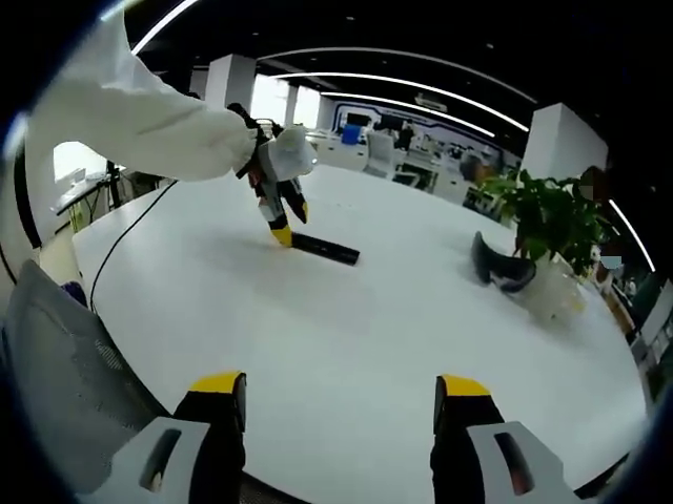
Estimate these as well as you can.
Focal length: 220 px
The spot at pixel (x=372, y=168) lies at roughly 2.064m from the camera.
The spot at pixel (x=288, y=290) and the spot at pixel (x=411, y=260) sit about 0.256m from each other.
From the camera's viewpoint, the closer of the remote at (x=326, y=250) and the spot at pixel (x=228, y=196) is the remote at (x=326, y=250).
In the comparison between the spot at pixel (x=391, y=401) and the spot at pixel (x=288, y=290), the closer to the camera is the spot at pixel (x=391, y=401).
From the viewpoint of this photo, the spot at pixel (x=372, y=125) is 4.355m away.
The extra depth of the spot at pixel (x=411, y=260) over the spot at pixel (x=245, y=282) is 0.125m.
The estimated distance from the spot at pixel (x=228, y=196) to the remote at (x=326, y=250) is 0.398m.
